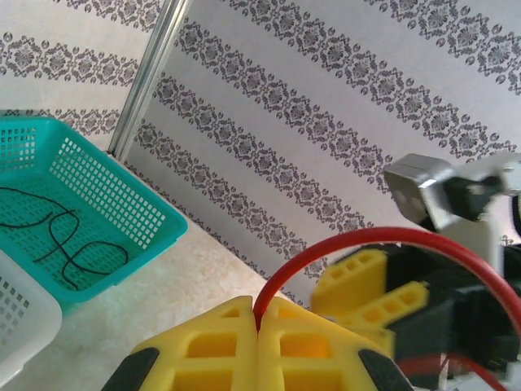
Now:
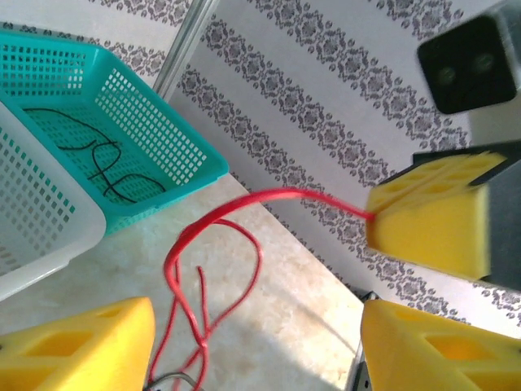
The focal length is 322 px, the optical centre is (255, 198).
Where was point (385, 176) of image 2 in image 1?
[340, 211]
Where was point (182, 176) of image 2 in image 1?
[144, 237]
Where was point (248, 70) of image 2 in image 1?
[201, 121]
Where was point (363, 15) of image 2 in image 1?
[301, 68]
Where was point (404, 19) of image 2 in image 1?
[338, 70]
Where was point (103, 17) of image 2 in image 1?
[52, 89]
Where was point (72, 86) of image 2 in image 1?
[24, 159]
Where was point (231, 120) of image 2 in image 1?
[190, 169]
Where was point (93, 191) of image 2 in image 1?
[47, 282]
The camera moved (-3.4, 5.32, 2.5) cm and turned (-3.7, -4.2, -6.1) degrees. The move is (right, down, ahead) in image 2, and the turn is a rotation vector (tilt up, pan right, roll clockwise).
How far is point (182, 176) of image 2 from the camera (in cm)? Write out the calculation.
In image 1: (144, 237)
Lens distortion: small
Corrected for the turn = (144, 237) rotated by (3.7, 4.2, 6.1) degrees = (168, 205)
Parallax in y = 205 - 176 = 29 px
Pixels from centre = 205 - 198 = 7 px
Depth = (focal length * move down - pixels from centre * move ahead) / parallax = (322 * 5.32 - 7 * 2.5) / 29 = (1713.04 - 17.5) / 29 = 1695.54 / 29 = 58.5 cm
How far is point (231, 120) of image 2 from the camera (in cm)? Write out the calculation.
In image 1: (190, 169)
Lens distortion: small
Corrected for the turn = (190, 169) rotated by (3.7, 4.2, 6.1) degrees = (218, 143)
Parallax in y = 143 - 120 = 23 px
Pixels from centre = 143 - 198 = -55 px
Depth = (focal length * move down - pixels from centre * move ahead) / parallax = (322 * 5.32 - (-55) * 2.5) / 23 = (1713.04 - (-137.5)) / 23 = 1850.54 / 23 = 80.5 cm
